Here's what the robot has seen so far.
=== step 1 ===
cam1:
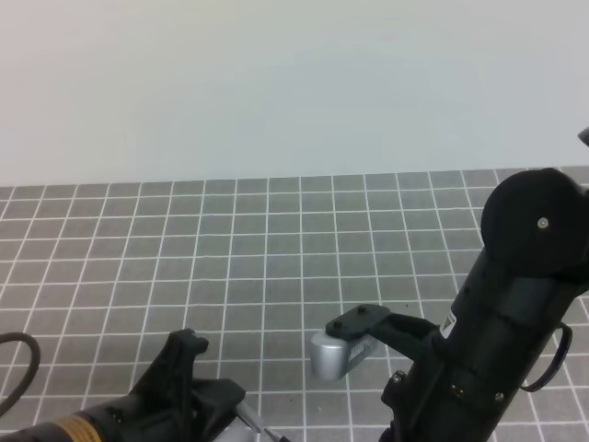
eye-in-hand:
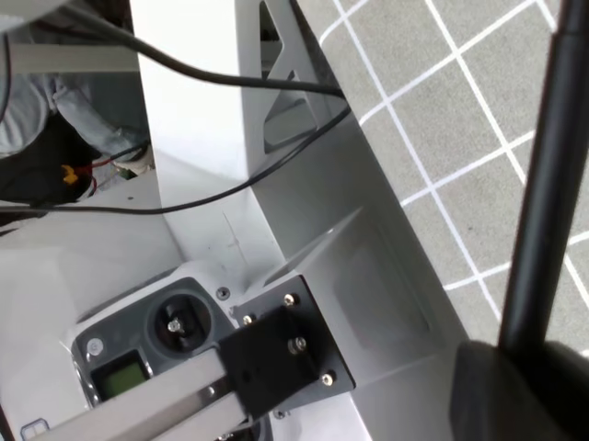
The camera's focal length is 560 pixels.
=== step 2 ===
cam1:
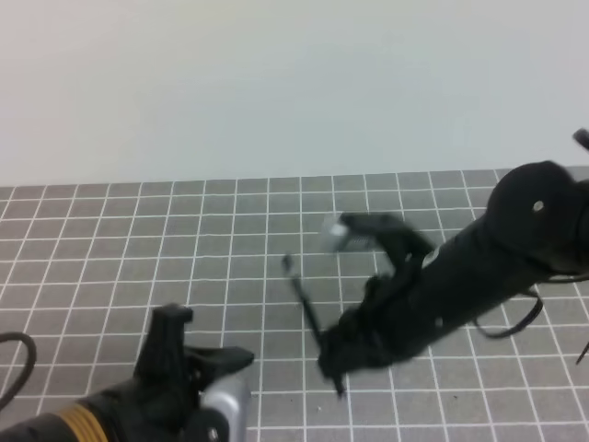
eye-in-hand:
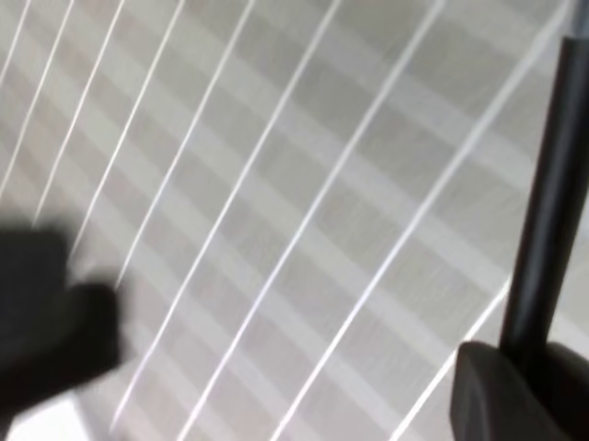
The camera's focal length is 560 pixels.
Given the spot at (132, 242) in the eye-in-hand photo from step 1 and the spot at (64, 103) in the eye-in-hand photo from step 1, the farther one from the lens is the spot at (64, 103) in the eye-in-hand photo from step 1.
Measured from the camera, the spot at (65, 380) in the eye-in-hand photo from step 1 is 538 mm away.
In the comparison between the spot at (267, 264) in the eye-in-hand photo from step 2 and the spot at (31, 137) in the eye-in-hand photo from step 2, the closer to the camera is the spot at (267, 264) in the eye-in-hand photo from step 2.
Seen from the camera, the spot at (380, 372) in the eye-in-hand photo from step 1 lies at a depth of 378 mm.
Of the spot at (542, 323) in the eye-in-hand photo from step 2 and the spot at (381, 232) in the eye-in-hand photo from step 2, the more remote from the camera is the spot at (381, 232) in the eye-in-hand photo from step 2.
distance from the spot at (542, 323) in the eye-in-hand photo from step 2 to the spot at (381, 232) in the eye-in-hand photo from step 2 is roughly 163 mm
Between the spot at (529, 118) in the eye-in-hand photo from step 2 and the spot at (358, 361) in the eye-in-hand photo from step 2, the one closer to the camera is the spot at (529, 118) in the eye-in-hand photo from step 2.
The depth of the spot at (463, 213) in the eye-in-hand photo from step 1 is 278 mm.
